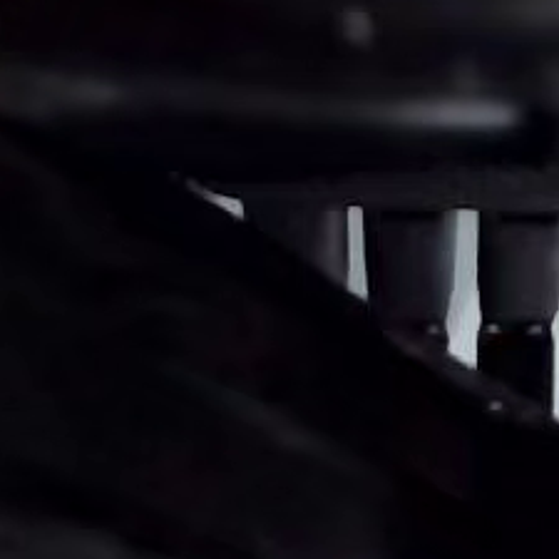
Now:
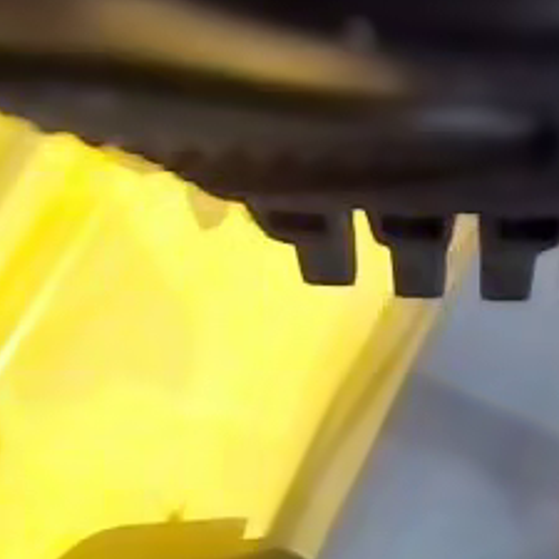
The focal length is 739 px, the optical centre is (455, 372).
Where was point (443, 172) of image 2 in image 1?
on the gripper
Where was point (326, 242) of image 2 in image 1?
on the gripper
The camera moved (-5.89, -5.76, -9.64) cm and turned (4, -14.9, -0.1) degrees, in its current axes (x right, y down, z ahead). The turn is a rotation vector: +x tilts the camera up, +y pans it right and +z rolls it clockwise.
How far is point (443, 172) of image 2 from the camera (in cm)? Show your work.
In image 1: it moves with the camera, so can't triangulate
Depth by eye: about 6.1 cm
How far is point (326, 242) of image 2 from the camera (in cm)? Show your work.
In image 1: it moves with the camera, so can't triangulate
Depth by eye: about 11.3 cm
